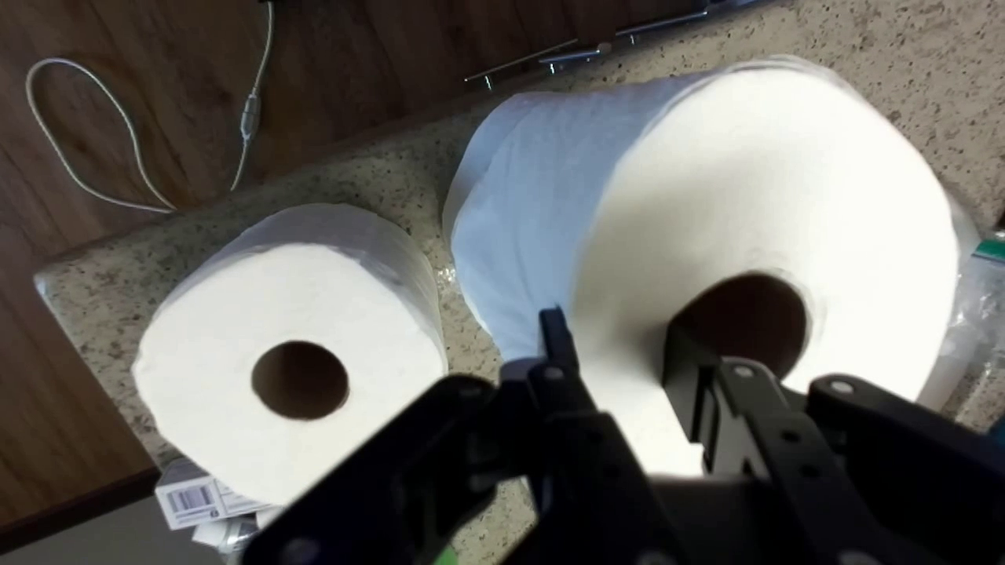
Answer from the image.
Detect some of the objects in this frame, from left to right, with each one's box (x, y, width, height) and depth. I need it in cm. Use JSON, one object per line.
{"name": "small white box", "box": [155, 457, 114, 73], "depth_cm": 37.1}
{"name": "clear plastic bag", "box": [919, 241, 86, 190], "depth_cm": 50.2}

